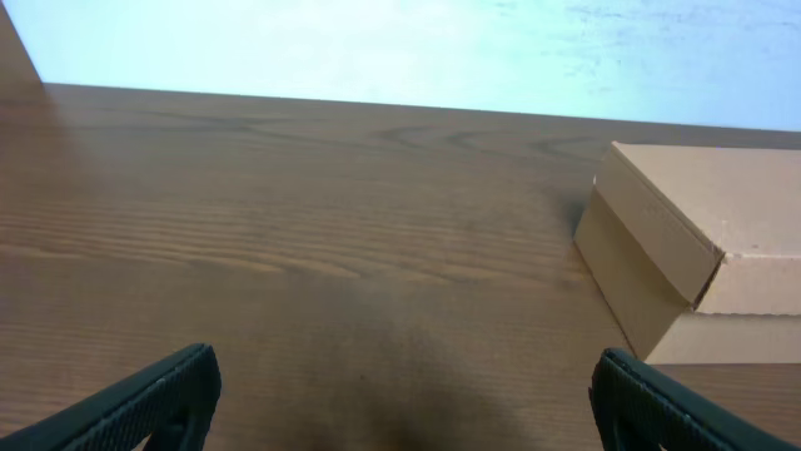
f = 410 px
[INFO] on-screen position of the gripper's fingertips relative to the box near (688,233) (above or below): Below.
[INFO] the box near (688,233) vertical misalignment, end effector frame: Down 3.2 cm.
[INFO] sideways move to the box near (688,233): Right 16.3 cm.
